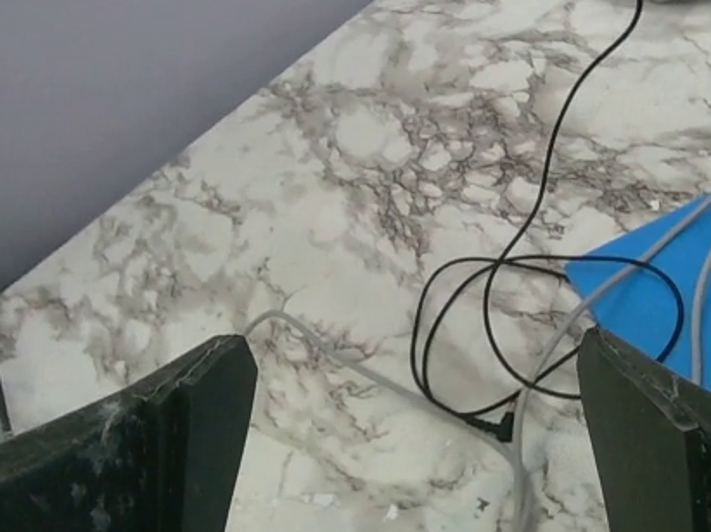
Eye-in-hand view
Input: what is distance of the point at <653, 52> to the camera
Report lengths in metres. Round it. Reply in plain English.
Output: The camera sees the point at <653, 52> at a depth of 0.46 m.
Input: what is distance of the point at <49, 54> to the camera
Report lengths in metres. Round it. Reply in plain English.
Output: The camera sees the point at <49, 54> at a depth of 0.67 m.
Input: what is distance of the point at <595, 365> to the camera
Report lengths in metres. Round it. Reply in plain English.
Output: The camera sees the point at <595, 365> at a depth of 0.13 m.
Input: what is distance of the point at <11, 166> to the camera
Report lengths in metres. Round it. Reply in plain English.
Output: The camera sees the point at <11, 166> at a depth of 0.70 m.
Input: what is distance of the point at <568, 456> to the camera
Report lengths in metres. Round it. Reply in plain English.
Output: The camera sees the point at <568, 456> at a depth of 0.30 m.
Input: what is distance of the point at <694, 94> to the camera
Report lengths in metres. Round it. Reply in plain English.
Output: The camera sees the point at <694, 94> at a depth of 0.42 m.
